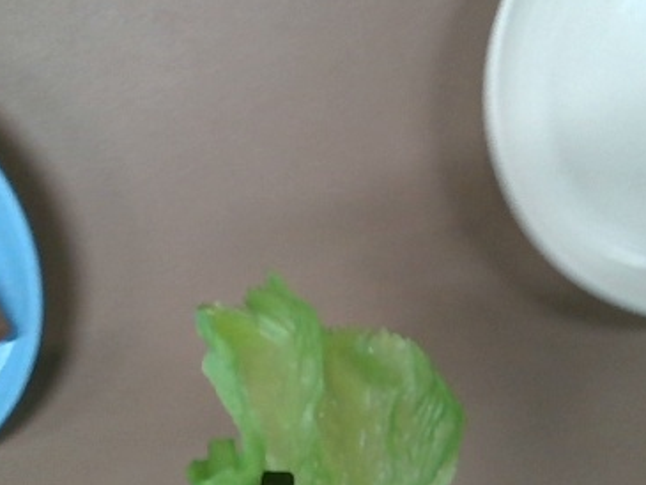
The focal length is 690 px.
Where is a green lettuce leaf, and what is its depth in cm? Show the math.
Location: (342, 408)
Opposite edges: (188, 475), (463, 416)
Apparent size = sqrt((463 - 188)^2 + (475 - 416)^2) = 281 px
Actual size ≈ 7.0 cm
Distance = focal length * actual size / apparent size = 690 * 7.0 / 281 = 17.2 cm
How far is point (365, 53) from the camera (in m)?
0.293
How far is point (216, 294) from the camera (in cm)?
31.7
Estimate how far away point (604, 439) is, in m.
0.326
